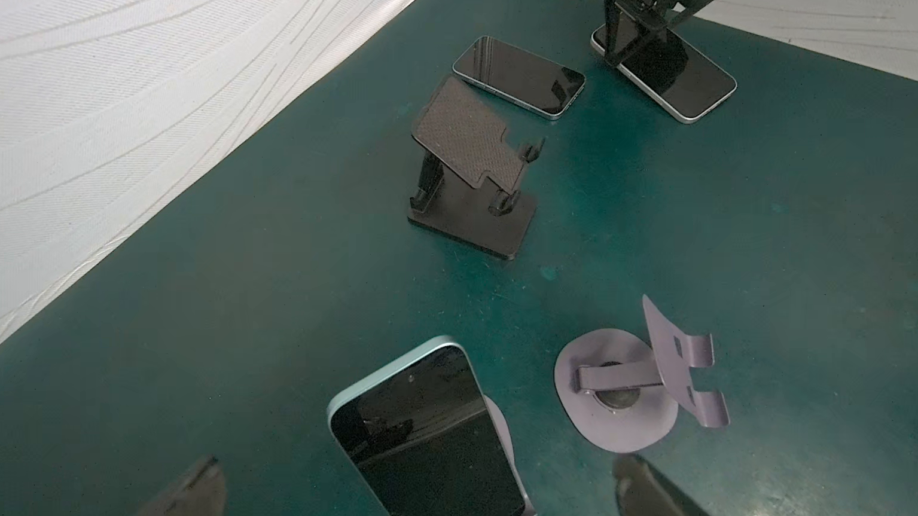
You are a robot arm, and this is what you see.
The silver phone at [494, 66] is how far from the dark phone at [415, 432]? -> Somewhere around 420 mm.
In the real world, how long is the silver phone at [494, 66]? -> My estimate is 146 mm.
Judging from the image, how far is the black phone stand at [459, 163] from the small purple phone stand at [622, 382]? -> Approximately 188 mm.
